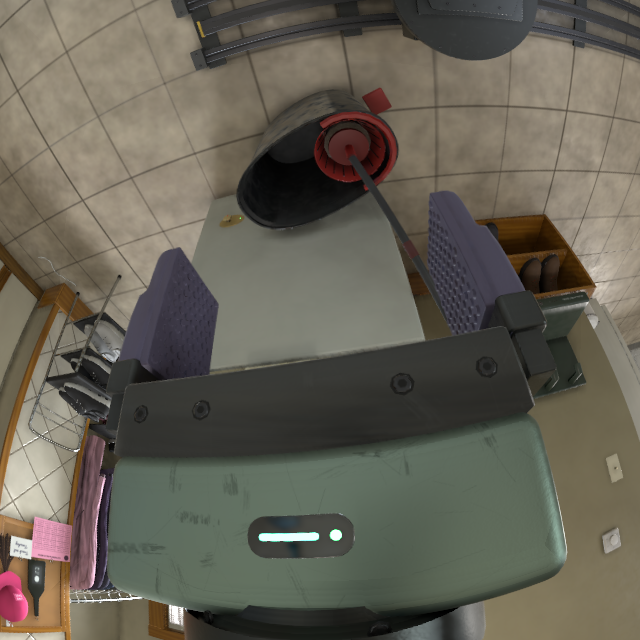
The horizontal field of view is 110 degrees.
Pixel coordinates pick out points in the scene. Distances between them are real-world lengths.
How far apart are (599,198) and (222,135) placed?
185.3 cm

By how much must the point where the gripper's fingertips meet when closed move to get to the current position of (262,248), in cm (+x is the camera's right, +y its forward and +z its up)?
(-17.1, 86.0, 19.2)

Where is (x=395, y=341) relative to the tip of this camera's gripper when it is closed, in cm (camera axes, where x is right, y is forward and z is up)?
(16.9, 58.3, -7.3)

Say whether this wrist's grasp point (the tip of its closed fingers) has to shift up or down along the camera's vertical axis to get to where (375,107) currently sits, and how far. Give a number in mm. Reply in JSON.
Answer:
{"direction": "up", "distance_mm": 651}

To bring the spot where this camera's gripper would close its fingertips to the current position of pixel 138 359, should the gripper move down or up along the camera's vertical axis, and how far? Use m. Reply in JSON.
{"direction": "down", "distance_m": 0.038}

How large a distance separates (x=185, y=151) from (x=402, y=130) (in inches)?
32.23

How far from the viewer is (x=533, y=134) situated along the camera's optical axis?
3.374 ft

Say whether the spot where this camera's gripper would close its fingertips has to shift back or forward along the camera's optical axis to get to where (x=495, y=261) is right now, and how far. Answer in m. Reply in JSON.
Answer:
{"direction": "back", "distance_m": 0.046}

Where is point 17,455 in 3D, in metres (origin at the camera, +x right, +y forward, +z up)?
(-1.449, 1.026, -0.649)

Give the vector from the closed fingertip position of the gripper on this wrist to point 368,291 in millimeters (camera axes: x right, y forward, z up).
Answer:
(123, 680, 44)

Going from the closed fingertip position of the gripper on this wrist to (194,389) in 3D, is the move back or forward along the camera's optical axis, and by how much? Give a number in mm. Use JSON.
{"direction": "back", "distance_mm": 57}

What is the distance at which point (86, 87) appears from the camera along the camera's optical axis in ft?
2.566

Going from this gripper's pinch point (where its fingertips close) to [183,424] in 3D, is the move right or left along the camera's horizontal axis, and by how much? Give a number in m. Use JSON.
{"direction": "left", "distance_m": 0.026}

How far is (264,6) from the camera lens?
0.669 meters

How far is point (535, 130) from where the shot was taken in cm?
101.2

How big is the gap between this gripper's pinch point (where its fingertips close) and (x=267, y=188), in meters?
1.010

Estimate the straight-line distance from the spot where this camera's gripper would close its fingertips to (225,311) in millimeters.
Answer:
774

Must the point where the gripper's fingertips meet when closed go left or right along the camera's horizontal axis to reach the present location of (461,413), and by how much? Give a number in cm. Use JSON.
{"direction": "right", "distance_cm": 3.1}

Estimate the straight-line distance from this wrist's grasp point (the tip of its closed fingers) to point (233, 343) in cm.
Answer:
70.1

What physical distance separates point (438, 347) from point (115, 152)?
143.6cm
